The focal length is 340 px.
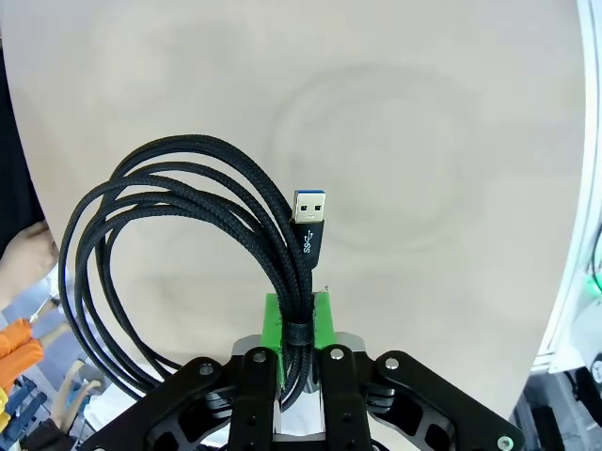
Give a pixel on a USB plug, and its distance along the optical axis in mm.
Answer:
(309,209), 134 mm

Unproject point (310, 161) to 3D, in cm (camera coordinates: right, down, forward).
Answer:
(0.9, -5.7, 27.4)

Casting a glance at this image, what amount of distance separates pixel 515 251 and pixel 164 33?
0.37 m

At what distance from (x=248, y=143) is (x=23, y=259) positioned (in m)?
0.43

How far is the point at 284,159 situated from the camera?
0.28 metres

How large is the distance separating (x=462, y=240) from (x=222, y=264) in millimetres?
231

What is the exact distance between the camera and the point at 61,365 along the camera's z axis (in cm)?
228.5

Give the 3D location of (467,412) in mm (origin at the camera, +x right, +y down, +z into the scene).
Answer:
(47, 51, 77)

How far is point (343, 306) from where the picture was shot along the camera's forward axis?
0.34m

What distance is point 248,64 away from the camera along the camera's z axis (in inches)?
9.64

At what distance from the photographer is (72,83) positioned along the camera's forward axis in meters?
0.27

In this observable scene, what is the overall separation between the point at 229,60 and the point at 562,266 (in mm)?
369

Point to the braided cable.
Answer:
(177, 211)

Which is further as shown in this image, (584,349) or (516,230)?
(584,349)

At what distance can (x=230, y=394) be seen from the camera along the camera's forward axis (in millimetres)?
96

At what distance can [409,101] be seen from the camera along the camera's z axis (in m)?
0.24

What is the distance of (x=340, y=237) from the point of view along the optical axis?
301 mm

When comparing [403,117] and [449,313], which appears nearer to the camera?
[403,117]

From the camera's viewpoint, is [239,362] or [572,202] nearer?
[239,362]
